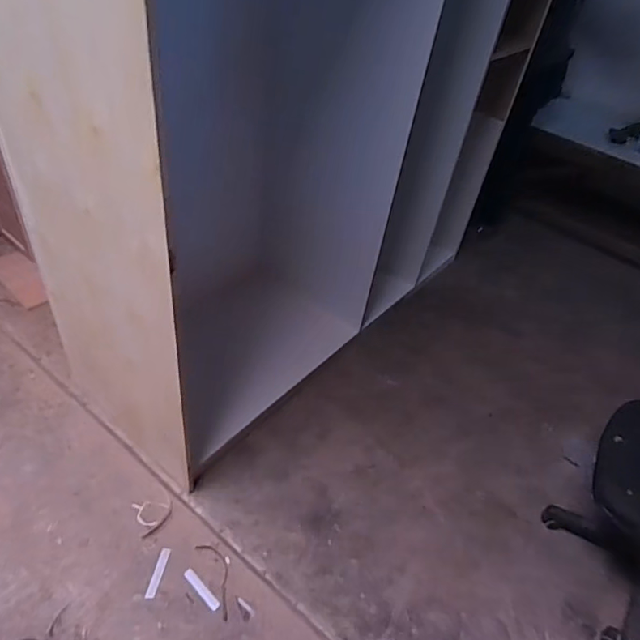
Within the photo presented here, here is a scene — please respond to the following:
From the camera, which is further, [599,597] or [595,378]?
[595,378]

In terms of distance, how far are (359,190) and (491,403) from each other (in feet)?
3.22

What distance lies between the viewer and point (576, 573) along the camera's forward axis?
1436mm

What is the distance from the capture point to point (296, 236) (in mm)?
1707

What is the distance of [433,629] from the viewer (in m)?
1.30

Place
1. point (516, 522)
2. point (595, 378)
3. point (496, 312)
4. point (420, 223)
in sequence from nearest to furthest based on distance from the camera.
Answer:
1. point (516, 522)
2. point (595, 378)
3. point (420, 223)
4. point (496, 312)

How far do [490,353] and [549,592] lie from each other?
0.86m

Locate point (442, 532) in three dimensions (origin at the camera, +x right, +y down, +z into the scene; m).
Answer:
(0.369, 0.640, 1.485)

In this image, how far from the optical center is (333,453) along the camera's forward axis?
164.7 cm

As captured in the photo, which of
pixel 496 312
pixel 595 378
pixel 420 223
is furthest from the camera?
pixel 496 312

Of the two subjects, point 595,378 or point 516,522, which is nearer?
point 516,522

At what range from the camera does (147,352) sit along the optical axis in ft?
3.99

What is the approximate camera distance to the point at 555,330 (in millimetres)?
2136

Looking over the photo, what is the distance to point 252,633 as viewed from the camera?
1.30 metres

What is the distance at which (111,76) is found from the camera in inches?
29.40

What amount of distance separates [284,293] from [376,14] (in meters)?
0.89

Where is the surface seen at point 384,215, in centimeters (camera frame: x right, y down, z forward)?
(22.1, -36.0, 169.3)

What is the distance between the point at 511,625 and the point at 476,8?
1.82 m

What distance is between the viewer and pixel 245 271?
5.471ft

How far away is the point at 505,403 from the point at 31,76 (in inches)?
71.00

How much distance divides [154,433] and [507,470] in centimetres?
116.5

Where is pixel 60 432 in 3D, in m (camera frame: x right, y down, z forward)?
(-0.885, 0.382, 1.682)

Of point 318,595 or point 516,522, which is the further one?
point 516,522
